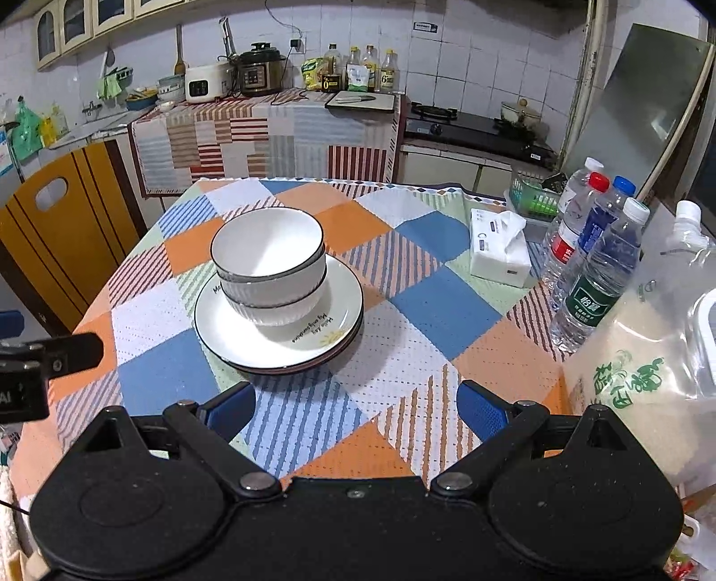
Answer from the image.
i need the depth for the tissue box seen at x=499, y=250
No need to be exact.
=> 47 cm
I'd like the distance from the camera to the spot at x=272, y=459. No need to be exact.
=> 31 cm
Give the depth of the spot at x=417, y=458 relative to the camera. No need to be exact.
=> 31 cm
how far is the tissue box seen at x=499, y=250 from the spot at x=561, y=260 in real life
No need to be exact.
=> 11 cm
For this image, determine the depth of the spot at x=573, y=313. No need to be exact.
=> 36 cm
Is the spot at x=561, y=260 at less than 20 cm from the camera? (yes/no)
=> no
